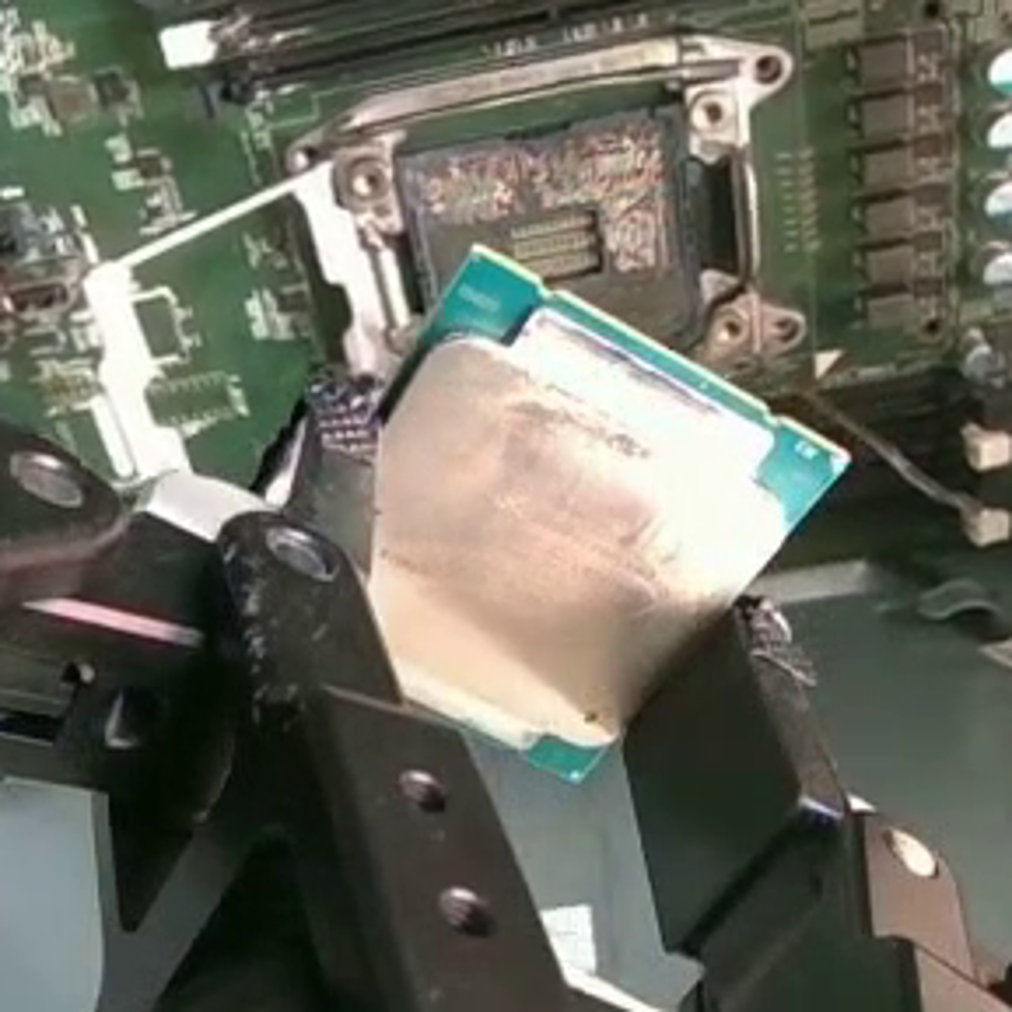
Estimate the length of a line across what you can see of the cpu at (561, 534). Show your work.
True size: about 4.1 cm
Edges: (376, 428), (707, 618)
Size in the image = sqrt((707 - 376)^2 + (618 - 428)^2) = 382 px
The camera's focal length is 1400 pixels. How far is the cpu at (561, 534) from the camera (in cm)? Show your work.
Depth = focal length * true size / size in the image = 1400 * 4.1 / 382 = 15.0 cm
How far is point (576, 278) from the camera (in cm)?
29.6
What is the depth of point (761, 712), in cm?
13.5
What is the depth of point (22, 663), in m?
0.10
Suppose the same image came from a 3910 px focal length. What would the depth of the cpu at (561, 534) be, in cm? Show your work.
Depth = focal length * true size / size in the image = 3910 * 4.1 / 382 = 42.0 cm
